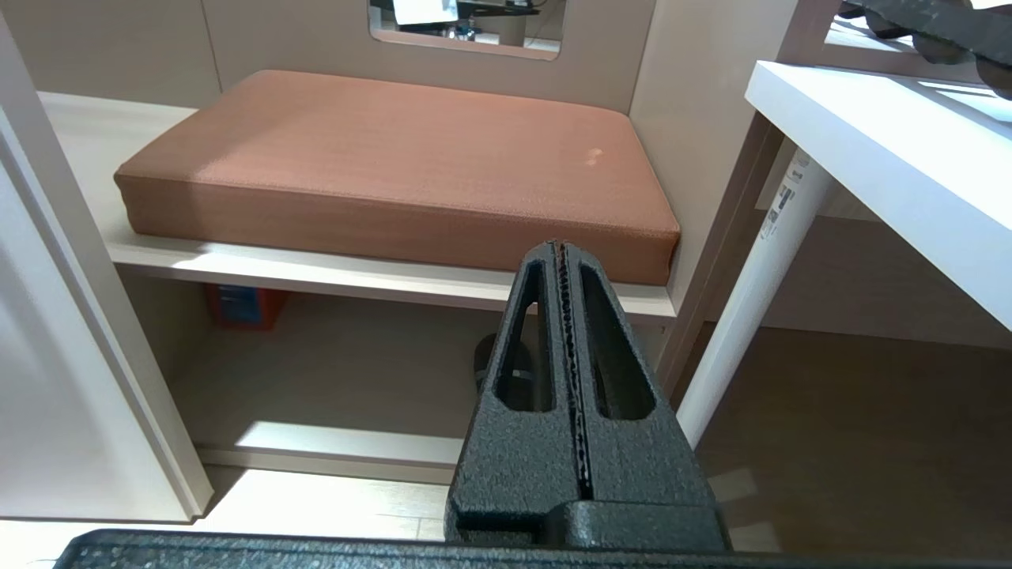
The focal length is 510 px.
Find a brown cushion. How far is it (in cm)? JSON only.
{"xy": [332, 164], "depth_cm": 62.1}
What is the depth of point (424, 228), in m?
0.60
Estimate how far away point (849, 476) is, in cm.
94.0
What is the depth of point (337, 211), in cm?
59.2
